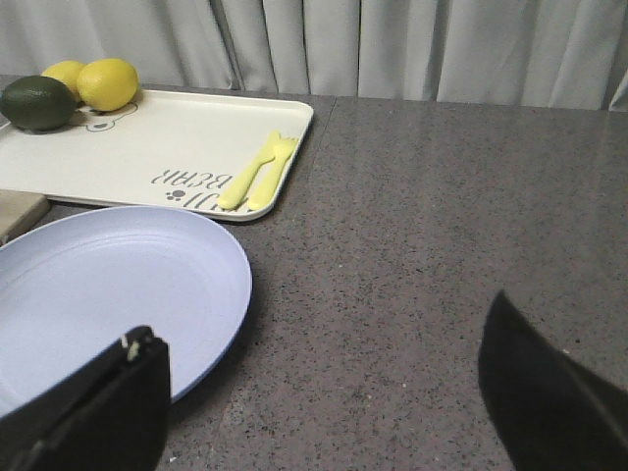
Is the plate seen at 92,275 on the gripper's right or left side?
Answer: left
How far ahead, along the approach direction, is the plate seen at 92,275 from the gripper fingers? (Unit: mm)
Answer: 271
